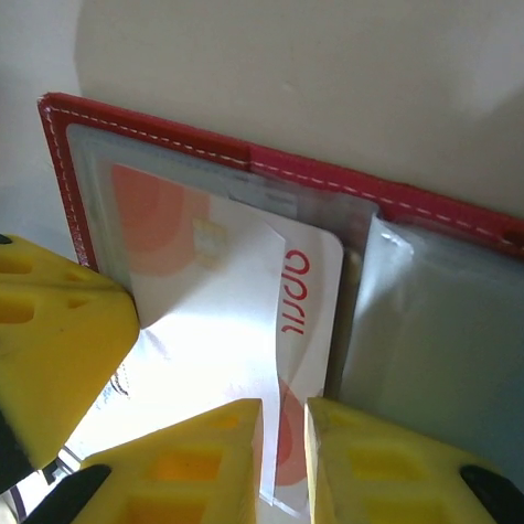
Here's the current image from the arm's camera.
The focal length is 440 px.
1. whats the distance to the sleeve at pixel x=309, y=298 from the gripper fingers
approx 3.1 cm
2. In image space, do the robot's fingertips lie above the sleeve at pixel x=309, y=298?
no
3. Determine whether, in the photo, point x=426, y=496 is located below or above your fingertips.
below
